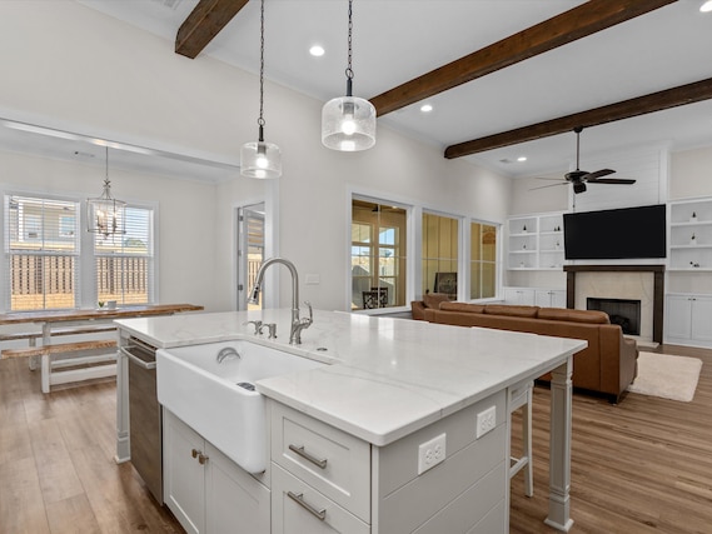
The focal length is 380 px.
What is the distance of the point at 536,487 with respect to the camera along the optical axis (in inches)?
87.8

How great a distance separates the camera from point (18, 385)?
4229 millimetres

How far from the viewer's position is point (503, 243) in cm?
810

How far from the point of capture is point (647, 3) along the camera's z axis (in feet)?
8.65

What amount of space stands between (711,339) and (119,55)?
856cm

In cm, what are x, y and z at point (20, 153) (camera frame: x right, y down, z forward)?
(-483, -164, 550)

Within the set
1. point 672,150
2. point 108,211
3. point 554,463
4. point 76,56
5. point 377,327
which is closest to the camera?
point 554,463

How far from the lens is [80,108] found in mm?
2900

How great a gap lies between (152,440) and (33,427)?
197 centimetres

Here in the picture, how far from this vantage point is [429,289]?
6.45 metres

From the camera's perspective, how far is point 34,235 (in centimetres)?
567

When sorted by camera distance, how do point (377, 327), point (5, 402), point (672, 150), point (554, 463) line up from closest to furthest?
point (554, 463) < point (377, 327) < point (5, 402) < point (672, 150)

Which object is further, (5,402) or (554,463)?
(5,402)

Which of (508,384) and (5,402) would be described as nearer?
(508,384)

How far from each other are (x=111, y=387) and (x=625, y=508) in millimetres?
4764

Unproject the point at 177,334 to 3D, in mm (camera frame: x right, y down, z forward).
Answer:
(-952, 360, 2026)

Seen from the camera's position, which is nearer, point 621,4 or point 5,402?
point 621,4

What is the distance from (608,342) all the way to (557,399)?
2.13 meters

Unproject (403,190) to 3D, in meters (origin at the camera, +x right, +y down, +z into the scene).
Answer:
(0.72, -1.15, 5.69)

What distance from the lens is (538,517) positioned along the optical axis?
1.94 m

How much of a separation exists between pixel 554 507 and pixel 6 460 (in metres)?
3.38

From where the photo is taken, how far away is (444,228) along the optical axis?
265 inches

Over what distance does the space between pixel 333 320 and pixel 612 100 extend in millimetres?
4644
